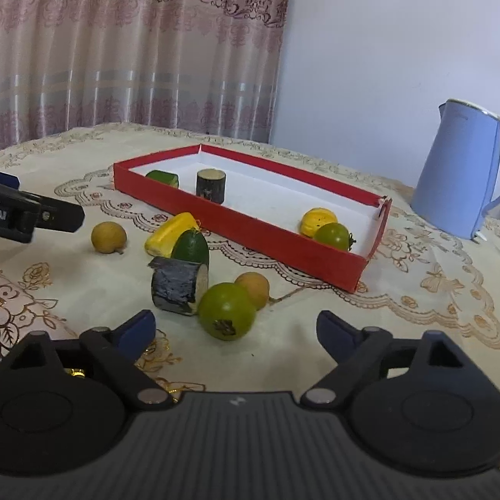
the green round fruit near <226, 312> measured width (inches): 1.3
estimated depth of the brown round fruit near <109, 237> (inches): 8.9
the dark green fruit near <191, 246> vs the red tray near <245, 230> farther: red tray
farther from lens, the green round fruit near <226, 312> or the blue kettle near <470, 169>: blue kettle
